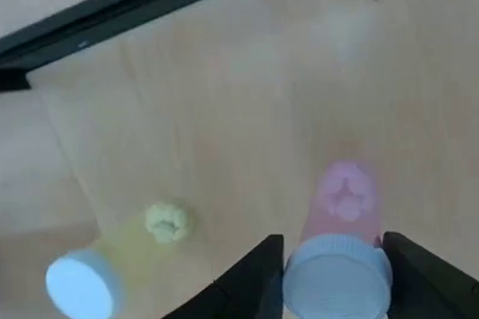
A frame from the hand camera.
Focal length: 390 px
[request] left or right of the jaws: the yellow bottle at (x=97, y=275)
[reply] My answer: left.
